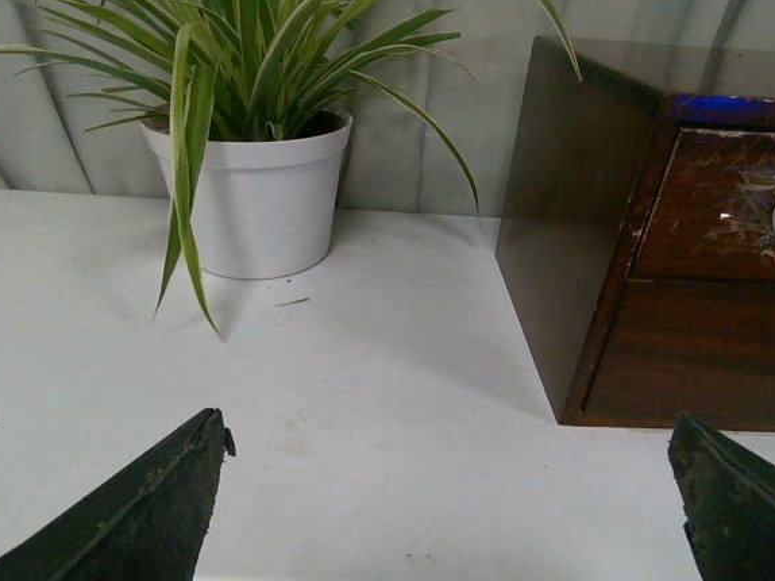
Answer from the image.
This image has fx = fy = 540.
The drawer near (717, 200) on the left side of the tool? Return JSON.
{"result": false}
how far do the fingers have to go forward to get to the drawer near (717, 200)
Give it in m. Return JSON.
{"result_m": 0.183}
